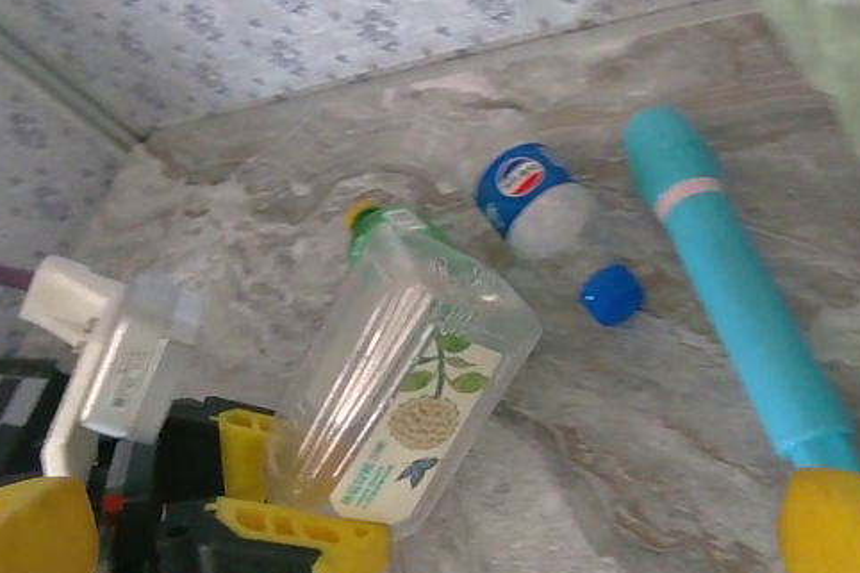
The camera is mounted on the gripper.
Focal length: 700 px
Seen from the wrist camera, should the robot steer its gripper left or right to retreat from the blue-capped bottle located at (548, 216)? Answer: Left
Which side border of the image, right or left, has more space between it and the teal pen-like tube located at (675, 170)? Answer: Left
